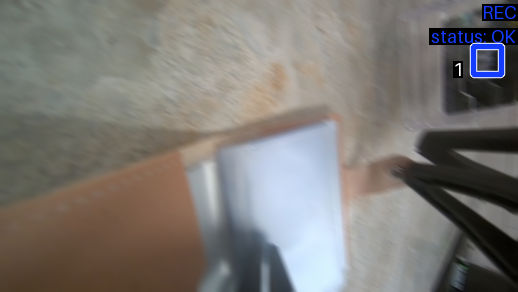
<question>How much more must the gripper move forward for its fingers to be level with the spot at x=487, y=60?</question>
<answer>About 12.2 cm.</answer>
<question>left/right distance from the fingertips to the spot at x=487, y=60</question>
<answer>20.2 cm right.</answer>
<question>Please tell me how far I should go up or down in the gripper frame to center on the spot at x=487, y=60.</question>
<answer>7.3 cm up.</answer>
